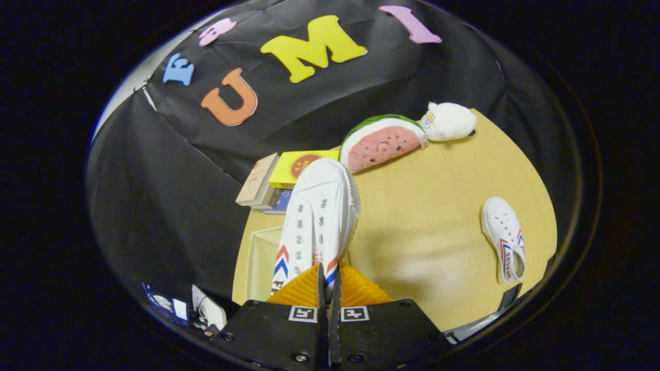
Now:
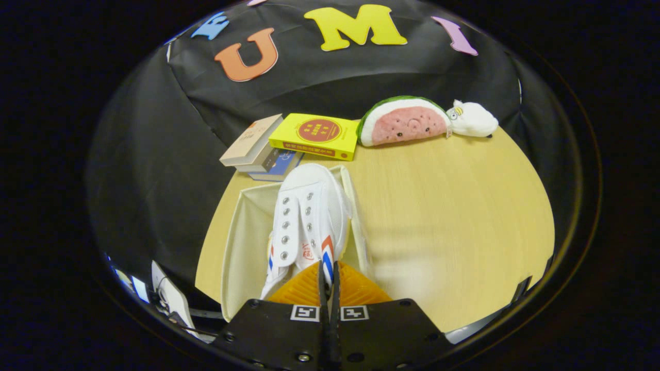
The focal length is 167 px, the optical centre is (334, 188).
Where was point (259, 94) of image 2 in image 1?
[254, 135]
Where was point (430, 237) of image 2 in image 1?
[399, 254]
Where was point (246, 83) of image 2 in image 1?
[239, 127]
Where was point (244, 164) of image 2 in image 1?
[255, 204]
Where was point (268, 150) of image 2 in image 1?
[272, 190]
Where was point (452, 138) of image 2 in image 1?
[430, 147]
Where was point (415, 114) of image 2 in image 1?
[382, 137]
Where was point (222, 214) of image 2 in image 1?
[248, 243]
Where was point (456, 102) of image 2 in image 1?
[430, 105]
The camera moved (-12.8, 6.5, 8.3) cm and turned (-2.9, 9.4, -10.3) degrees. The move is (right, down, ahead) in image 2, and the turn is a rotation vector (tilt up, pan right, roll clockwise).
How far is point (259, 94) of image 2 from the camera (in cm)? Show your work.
Same point in image 1: (254, 135)
Lens distortion: too large to triangulate
Estimated depth ~ 60.8 cm
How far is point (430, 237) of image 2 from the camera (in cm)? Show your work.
Same point in image 1: (399, 254)
Lens distortion: too large to triangulate
Estimated depth ~ 27.2 cm
